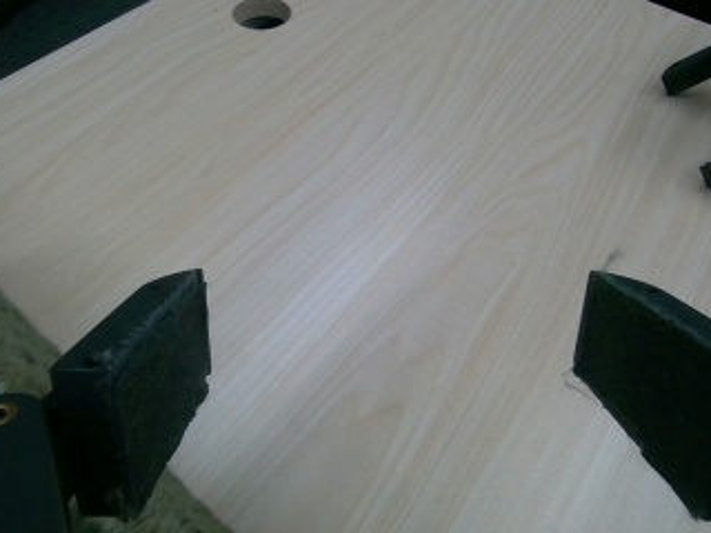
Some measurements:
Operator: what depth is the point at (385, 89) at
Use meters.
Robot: 0.363 meters
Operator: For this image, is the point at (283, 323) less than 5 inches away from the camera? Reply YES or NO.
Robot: NO
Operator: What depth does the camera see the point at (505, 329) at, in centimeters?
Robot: 26.4 centimeters
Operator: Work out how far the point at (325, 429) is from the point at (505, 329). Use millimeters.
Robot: 111 millimeters
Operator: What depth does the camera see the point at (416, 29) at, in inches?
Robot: 15.9 inches
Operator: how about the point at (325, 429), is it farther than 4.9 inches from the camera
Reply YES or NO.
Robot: YES
